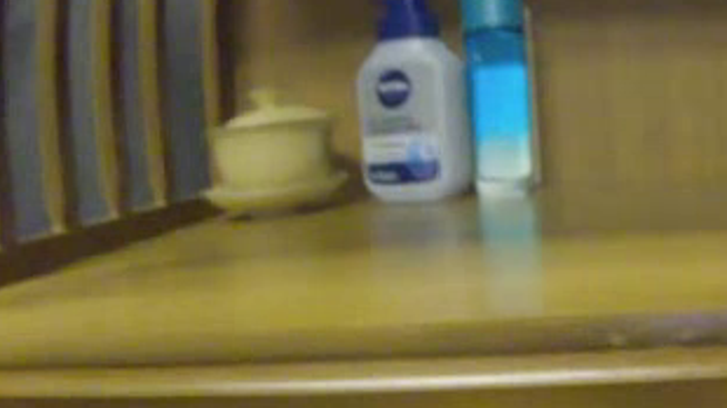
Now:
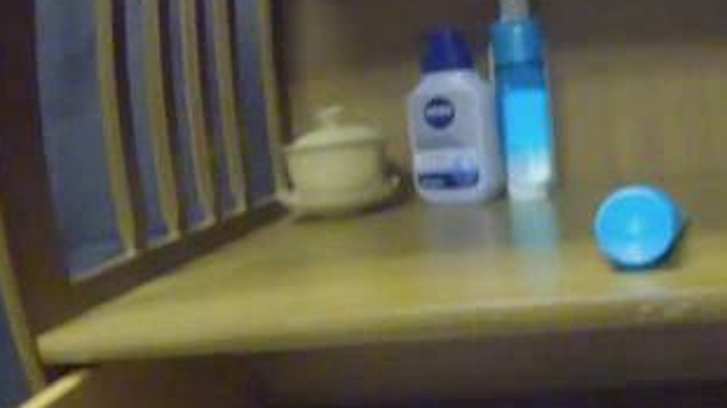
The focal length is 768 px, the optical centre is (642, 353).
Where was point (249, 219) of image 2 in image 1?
[169, 215]
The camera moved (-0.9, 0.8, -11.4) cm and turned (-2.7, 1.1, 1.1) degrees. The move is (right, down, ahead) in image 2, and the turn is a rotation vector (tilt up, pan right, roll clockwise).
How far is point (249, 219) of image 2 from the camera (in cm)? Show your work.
Match in image 1: (169, 215)
Lens distortion: too large to triangulate
Estimated depth ≈ 47.1 cm
